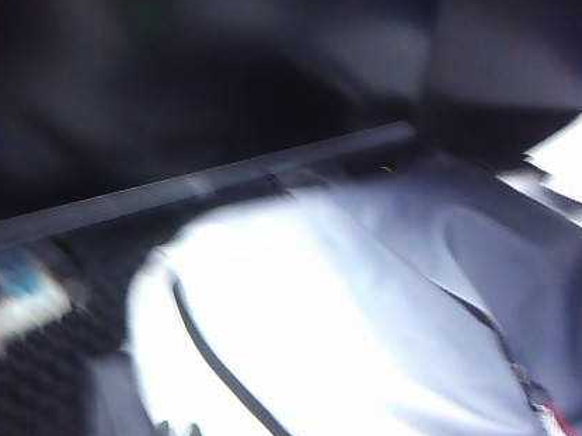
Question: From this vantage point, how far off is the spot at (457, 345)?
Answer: 20.5 inches

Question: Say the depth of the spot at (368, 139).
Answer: 30.9 inches

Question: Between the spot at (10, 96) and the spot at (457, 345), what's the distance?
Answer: 15.9 inches

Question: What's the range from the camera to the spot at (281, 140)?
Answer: 27.8 inches

